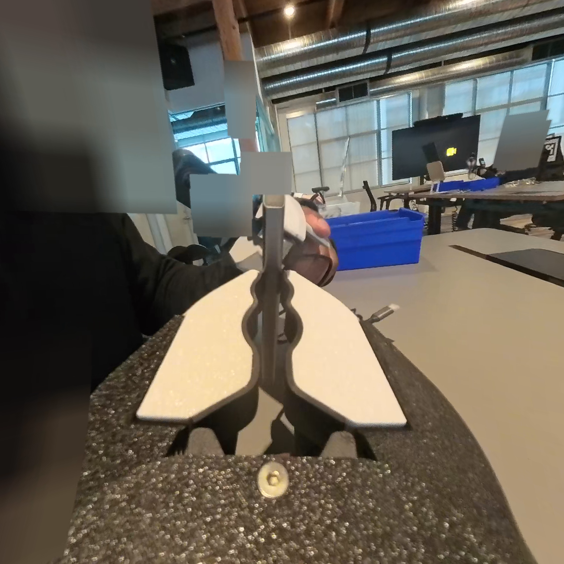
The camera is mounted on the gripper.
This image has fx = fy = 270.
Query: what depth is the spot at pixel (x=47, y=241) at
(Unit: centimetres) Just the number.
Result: 27.6
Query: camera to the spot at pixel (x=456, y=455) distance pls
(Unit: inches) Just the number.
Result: 2.2
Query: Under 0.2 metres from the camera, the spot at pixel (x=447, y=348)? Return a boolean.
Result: False
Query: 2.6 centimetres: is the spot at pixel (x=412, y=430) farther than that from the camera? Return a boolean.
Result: True
